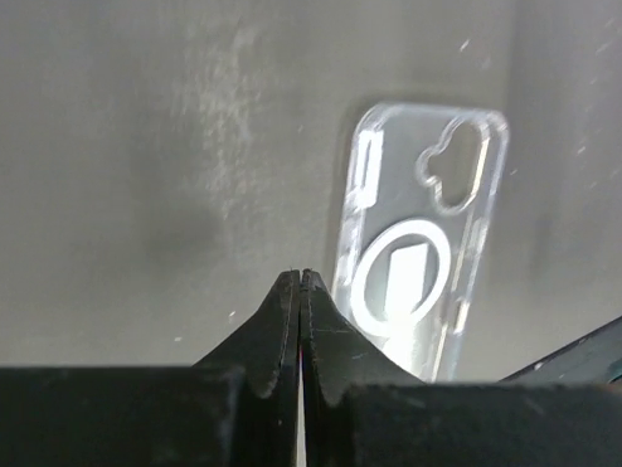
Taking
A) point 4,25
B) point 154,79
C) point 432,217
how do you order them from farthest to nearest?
point 432,217, point 154,79, point 4,25

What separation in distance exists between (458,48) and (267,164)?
95mm

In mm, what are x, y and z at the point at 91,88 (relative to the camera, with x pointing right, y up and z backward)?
(-61, 40, -133)

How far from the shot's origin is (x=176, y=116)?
14.8cm

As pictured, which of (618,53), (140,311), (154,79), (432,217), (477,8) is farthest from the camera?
(618,53)

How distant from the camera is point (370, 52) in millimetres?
177

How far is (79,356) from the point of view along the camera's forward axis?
0.512ft

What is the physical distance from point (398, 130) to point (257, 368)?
0.460 ft

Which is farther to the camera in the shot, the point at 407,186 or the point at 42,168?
the point at 407,186

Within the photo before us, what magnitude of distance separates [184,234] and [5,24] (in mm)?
76

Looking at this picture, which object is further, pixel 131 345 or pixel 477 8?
pixel 477 8

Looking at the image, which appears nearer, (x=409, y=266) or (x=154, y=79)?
(x=154, y=79)

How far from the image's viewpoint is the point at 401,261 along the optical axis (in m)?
0.22

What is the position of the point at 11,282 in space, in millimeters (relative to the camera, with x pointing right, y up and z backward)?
(-86, -14, -138)

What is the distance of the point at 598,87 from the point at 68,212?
0.26 m

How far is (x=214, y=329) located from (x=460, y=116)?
13.4 cm

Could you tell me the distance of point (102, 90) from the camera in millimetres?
135

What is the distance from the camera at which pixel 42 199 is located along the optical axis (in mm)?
136

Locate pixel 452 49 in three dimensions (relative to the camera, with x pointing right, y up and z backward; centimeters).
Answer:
(5.7, 7.4, -19.7)

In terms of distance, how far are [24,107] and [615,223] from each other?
1.070 ft

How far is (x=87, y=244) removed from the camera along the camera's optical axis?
14.6 centimetres

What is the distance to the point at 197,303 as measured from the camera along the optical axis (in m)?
0.17

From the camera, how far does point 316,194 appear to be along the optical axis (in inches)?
7.27
